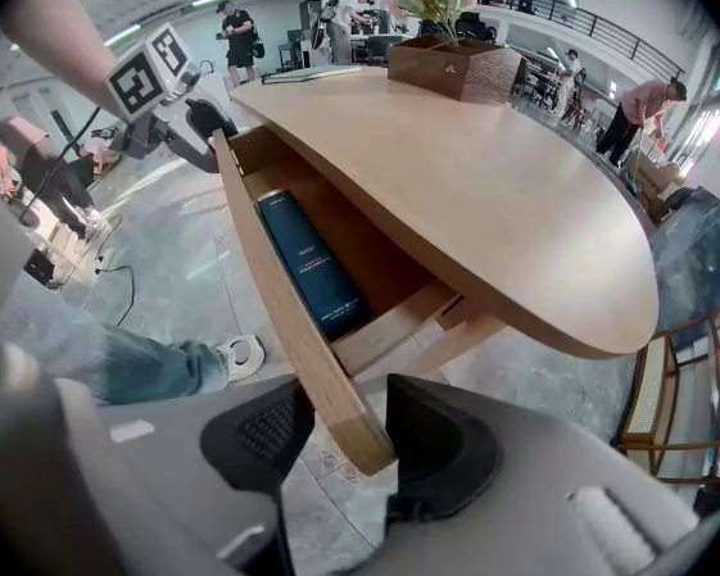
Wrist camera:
Comparing the dark blue book at x=312, y=263 with the spot at pixel x=507, y=246, the object at greater depth is the dark blue book at x=312, y=263.
The spot at pixel x=490, y=330 is at a depth of 15.8 cm.
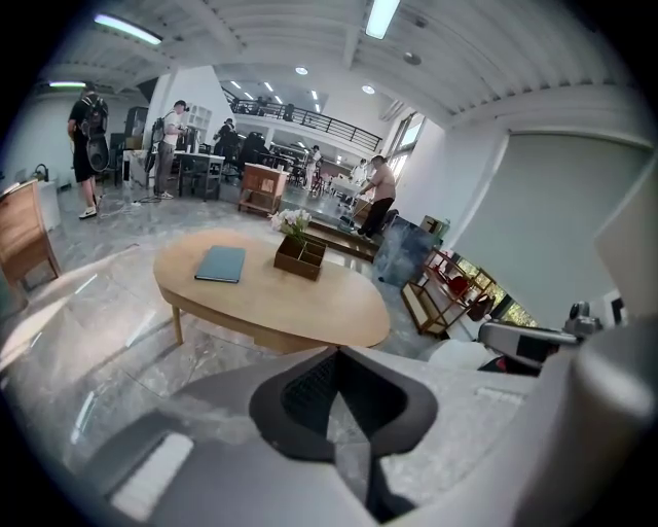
Comparing the spot at pixel x=352, y=322 with the drawer at x=275, y=337, the object at greater depth is the spot at pixel x=352, y=322.
The spot at pixel x=435, y=139 is at a depth of 201.8 cm.
